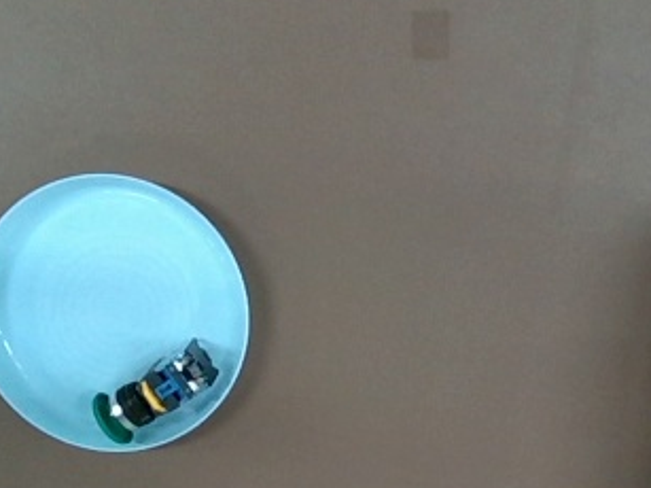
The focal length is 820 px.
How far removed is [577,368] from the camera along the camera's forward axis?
53.7 centimetres

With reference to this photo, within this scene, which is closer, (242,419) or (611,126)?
(611,126)

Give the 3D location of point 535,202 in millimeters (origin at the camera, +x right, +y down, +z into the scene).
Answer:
(136, -26, 530)

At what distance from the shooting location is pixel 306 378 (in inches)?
21.71

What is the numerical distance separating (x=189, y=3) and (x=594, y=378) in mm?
358

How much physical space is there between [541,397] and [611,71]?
215 mm

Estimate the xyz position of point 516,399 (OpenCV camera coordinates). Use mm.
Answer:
(129, 105, 542)

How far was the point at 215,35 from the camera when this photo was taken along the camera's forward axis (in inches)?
21.07

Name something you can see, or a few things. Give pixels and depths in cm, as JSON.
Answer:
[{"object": "blue plate", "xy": [77, 285], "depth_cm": 55.5}]

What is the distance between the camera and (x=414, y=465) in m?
0.55

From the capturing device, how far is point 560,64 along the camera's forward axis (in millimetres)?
521

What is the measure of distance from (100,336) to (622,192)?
0.36 meters

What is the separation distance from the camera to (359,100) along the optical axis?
0.53 m

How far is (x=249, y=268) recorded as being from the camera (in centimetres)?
54.7

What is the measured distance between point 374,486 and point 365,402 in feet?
0.20

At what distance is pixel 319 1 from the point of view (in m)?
0.53
